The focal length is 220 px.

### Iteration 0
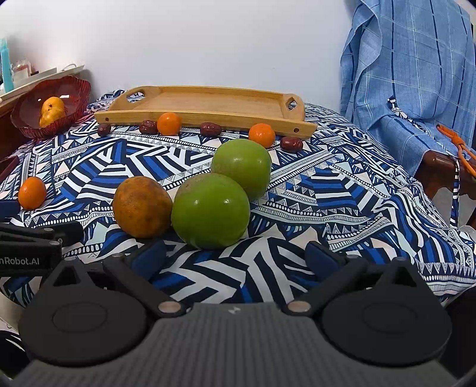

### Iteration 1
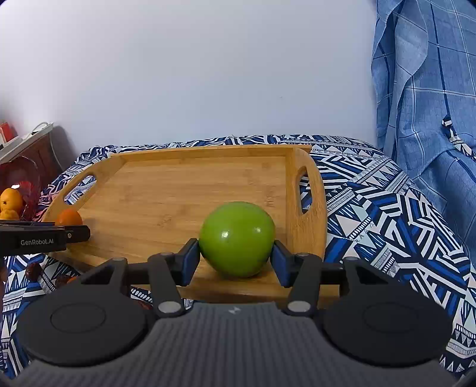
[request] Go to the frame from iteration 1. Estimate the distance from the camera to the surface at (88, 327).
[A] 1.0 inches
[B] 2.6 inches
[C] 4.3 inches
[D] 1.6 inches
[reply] D

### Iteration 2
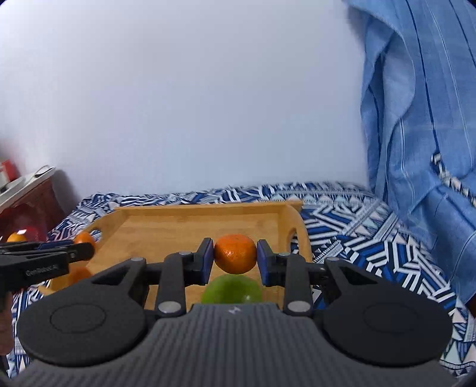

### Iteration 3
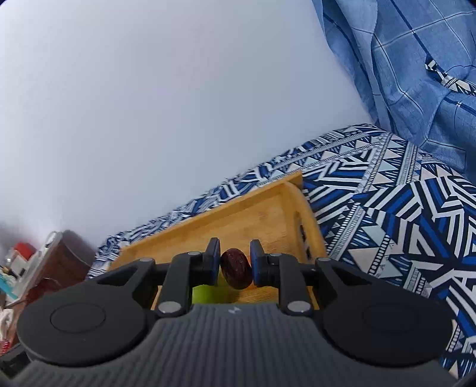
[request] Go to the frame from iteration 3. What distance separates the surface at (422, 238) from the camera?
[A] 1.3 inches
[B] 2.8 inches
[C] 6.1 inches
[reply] C
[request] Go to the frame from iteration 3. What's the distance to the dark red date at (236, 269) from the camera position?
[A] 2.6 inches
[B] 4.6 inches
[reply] B
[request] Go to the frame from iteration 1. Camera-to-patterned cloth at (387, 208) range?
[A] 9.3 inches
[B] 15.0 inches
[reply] A
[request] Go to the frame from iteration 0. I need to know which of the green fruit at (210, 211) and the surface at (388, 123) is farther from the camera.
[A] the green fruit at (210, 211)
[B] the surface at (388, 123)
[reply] B
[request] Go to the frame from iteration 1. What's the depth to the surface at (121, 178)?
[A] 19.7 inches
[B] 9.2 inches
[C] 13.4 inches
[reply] C
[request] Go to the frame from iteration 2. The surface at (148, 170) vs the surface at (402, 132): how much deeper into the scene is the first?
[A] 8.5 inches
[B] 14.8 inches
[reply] A
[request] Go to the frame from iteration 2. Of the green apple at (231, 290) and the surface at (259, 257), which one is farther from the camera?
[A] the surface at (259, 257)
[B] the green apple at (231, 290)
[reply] B
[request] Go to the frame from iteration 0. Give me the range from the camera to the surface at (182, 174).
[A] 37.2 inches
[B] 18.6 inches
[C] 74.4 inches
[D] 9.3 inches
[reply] D
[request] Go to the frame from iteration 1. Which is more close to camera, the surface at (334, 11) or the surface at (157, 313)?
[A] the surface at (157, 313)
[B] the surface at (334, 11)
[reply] A
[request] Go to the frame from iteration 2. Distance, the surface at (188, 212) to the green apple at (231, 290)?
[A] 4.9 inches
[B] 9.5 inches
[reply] B
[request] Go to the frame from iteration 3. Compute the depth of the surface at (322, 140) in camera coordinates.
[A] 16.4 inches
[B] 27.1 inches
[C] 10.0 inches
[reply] A
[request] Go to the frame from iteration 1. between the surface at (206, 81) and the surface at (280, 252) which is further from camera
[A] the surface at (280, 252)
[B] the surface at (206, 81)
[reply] B
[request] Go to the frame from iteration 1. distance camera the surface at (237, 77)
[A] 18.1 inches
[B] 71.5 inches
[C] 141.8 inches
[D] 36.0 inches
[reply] A
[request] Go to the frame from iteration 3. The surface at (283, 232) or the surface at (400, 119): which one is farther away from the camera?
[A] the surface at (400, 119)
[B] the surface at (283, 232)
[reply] A
